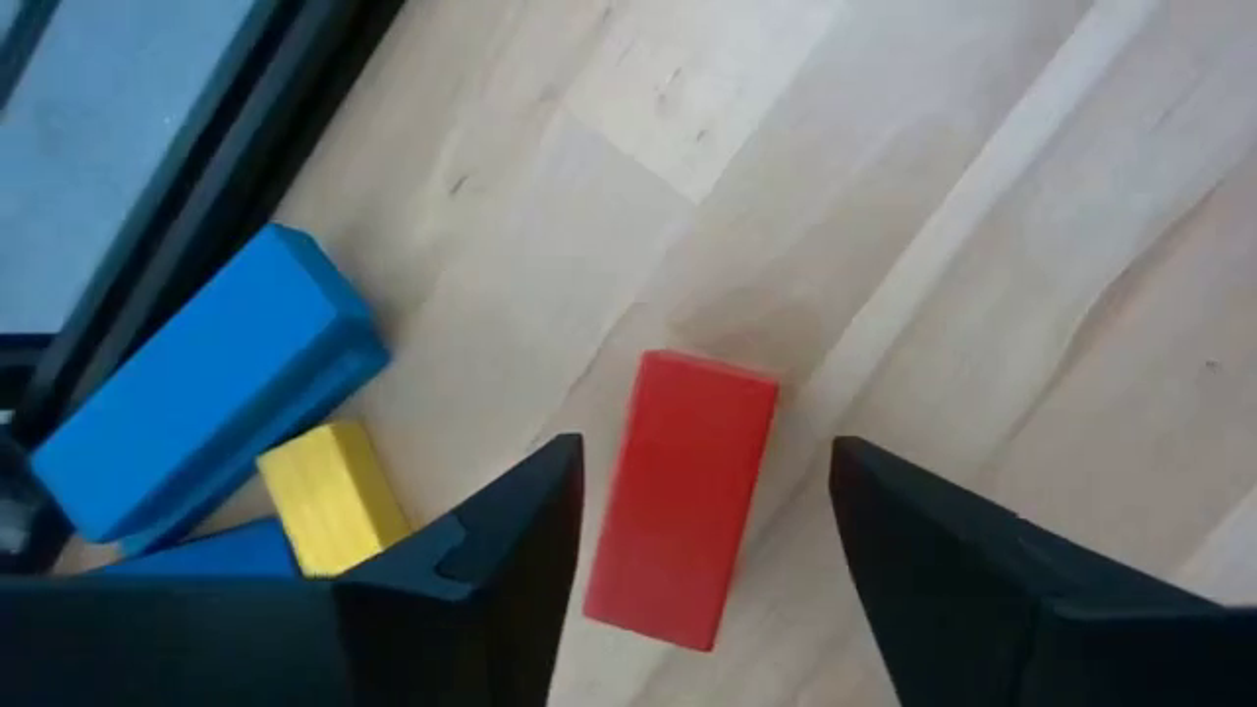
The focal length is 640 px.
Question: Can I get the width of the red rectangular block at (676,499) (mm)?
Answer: It's about 29 mm across.

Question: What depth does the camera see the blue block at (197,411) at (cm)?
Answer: It's roughly 15.1 cm from the lens.

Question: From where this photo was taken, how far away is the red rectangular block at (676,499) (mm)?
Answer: Approximately 133 mm.

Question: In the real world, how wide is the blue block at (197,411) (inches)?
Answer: Approximately 1.5 in.

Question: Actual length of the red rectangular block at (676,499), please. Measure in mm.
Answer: Somewhere around 60 mm.

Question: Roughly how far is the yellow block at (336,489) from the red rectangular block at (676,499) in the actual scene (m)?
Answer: Straight line: 0.090 m.

